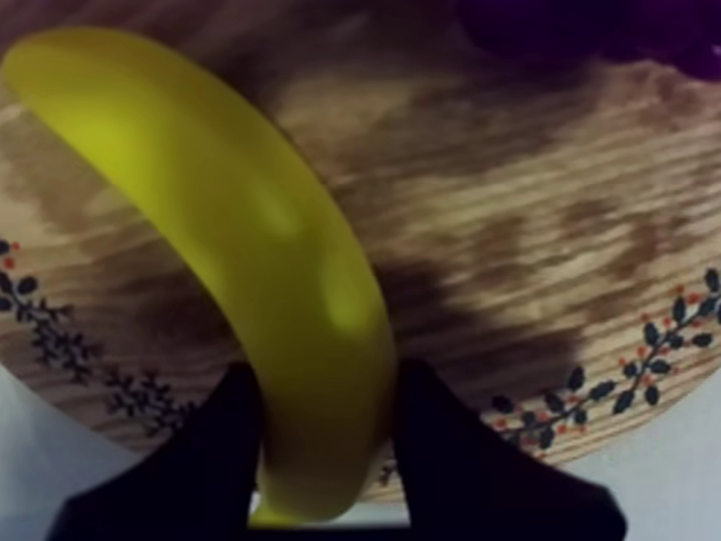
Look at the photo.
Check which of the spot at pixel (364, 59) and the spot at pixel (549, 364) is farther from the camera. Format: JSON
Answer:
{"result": "spot at pixel (549, 364)"}
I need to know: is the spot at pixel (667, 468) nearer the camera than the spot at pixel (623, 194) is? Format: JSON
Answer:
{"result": false}
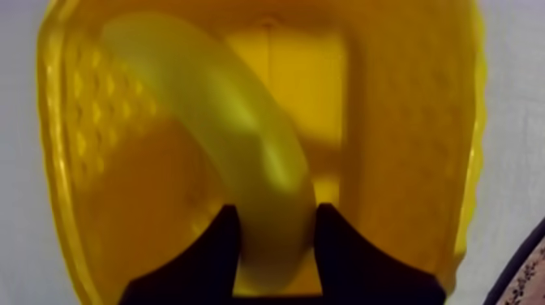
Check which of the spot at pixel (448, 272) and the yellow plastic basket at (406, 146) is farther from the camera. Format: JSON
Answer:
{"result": "yellow plastic basket at (406, 146)"}
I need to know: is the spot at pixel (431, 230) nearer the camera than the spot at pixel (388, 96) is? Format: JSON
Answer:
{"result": true}
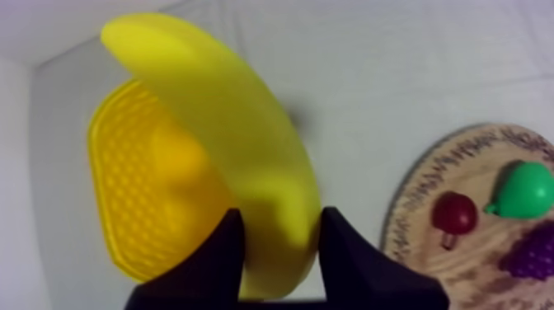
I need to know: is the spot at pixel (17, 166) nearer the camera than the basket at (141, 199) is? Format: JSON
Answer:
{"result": false}
